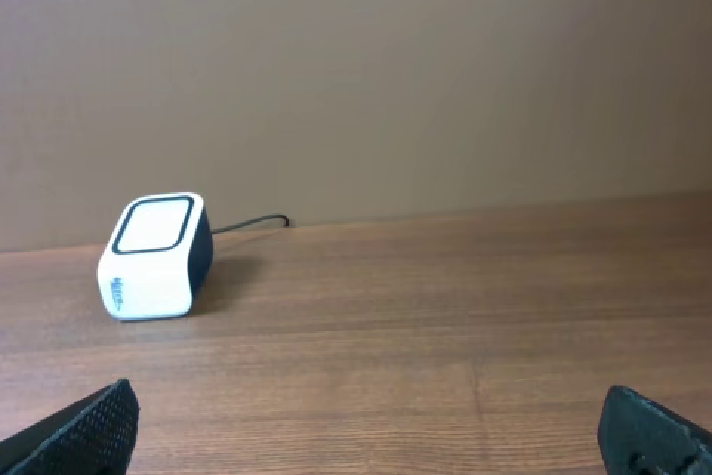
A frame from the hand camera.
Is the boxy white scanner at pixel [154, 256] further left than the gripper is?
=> Yes
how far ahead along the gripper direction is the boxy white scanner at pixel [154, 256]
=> 33.4 cm in the pointing direction.
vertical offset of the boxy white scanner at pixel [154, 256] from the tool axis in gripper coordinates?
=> The gripper should go 14.0 cm down.
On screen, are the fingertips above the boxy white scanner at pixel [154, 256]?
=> No.
